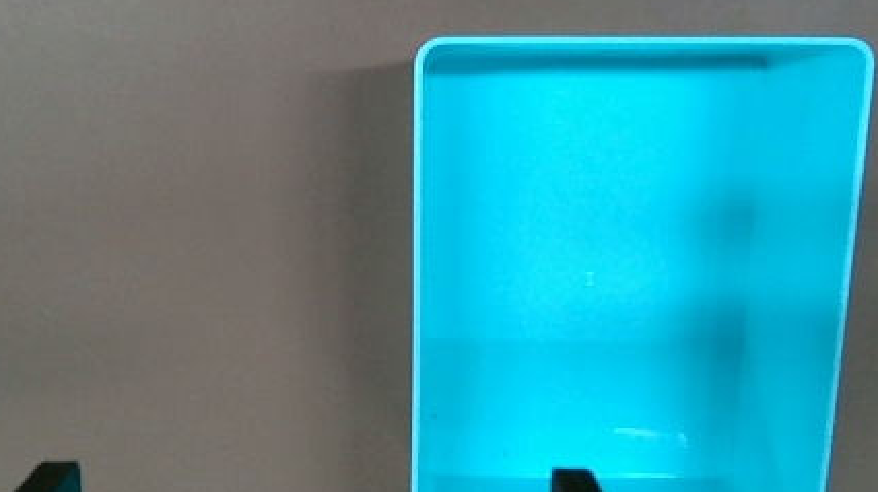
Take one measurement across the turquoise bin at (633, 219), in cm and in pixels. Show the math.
Real span ≈ 25.7 cm
Edges: (415, 306), (846, 310)
Span in pixels = √((846 − 415)² + (310 − 306)²) = 431 px
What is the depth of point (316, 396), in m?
0.560
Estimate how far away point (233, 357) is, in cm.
55.7
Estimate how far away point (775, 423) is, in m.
0.500
